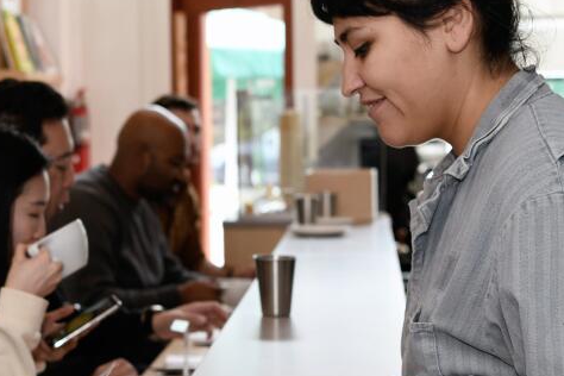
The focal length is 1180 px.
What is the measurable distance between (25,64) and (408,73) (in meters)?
5.76

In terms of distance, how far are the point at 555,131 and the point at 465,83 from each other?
16 cm

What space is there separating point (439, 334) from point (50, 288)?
137cm

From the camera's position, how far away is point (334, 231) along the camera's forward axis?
4.14 meters

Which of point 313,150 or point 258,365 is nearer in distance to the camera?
point 258,365

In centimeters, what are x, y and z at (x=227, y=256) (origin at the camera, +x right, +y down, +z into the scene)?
(-27, 34, 588)

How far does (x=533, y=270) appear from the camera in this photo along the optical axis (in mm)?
1221

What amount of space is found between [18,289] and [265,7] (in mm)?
5569

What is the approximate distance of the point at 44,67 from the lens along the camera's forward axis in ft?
24.0

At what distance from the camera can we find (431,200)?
58.0 inches

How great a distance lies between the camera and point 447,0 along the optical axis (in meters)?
1.39

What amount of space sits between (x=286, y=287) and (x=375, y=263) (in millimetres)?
958

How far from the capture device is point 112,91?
8152mm

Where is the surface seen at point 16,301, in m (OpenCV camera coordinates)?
(-0.57, 0.24, 2.50)

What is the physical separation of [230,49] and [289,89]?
828mm

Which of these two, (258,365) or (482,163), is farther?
(258,365)

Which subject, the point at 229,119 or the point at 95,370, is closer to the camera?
the point at 95,370

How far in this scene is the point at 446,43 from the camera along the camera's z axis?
142cm

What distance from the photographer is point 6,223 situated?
2741mm

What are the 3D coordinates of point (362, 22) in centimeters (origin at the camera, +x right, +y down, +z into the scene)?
(10, -20, 141)

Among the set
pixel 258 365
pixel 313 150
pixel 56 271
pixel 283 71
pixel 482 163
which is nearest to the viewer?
pixel 482 163

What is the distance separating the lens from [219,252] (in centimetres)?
861

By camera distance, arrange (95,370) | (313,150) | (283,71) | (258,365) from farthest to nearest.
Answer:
(283,71) → (313,150) → (95,370) → (258,365)
